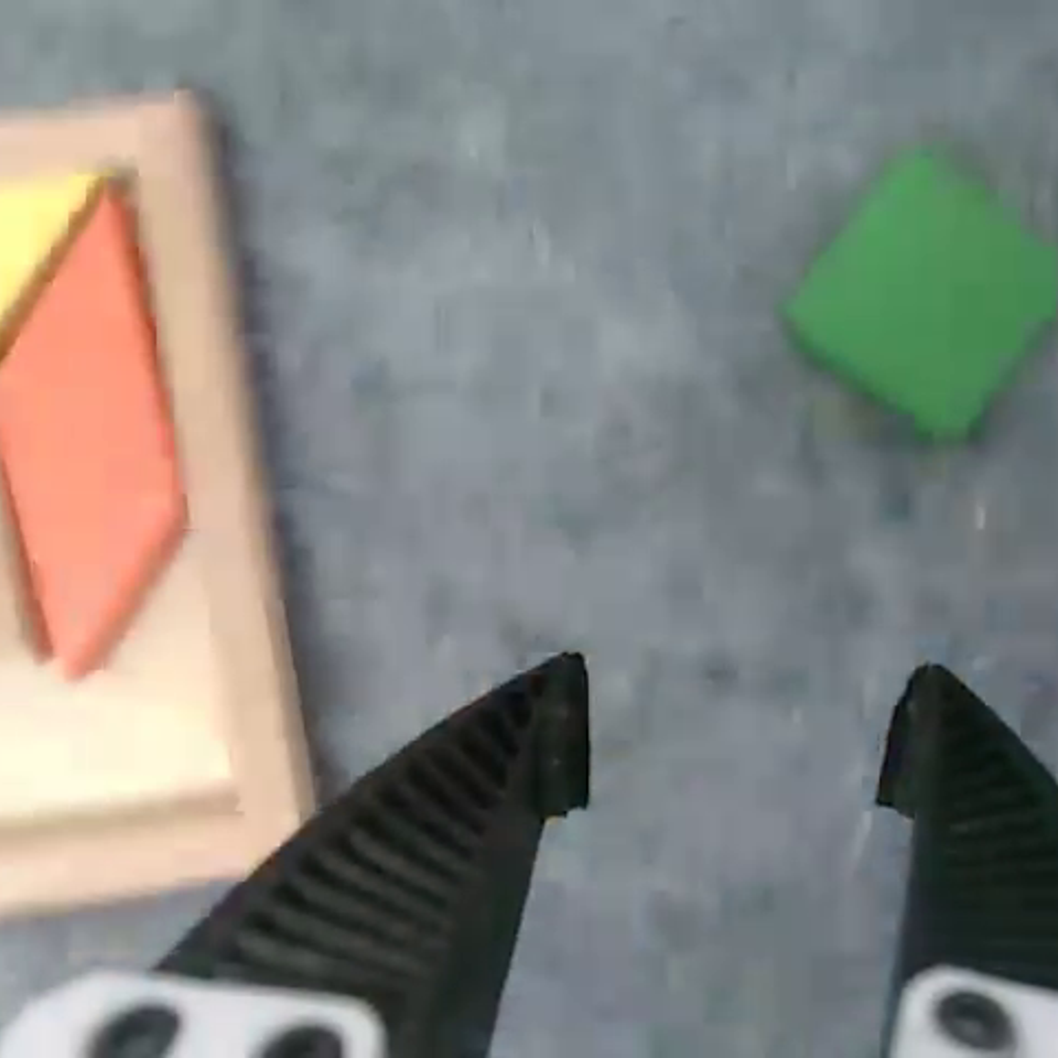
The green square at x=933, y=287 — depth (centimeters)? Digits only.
16.0
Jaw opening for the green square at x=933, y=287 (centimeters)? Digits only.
3.6
